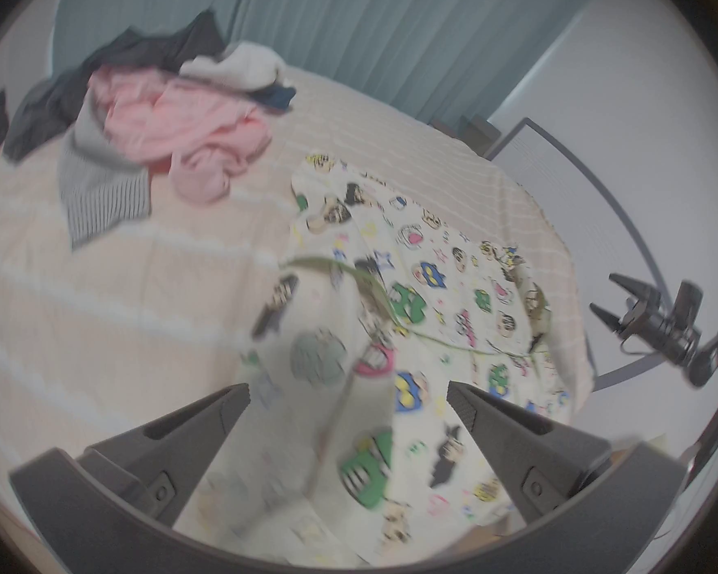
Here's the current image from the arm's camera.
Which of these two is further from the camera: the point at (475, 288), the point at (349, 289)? the point at (475, 288)
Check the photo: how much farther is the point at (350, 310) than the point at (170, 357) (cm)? 7 cm
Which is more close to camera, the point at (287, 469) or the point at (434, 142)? the point at (287, 469)
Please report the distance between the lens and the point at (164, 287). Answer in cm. 12 cm
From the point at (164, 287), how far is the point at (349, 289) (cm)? 15 cm
